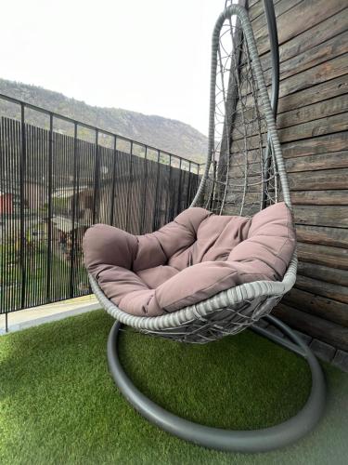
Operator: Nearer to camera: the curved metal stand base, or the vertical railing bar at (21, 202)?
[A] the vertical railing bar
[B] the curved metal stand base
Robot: B
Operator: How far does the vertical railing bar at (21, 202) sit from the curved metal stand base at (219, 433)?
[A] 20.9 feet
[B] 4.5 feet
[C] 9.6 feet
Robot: B
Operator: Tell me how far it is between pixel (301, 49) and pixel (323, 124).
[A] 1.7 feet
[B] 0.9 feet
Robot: A
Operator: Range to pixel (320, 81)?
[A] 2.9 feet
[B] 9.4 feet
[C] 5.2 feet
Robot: C
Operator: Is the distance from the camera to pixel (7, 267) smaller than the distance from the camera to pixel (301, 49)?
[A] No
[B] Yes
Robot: B
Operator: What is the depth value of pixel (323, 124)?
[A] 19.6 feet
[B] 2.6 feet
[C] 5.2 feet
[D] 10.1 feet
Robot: C
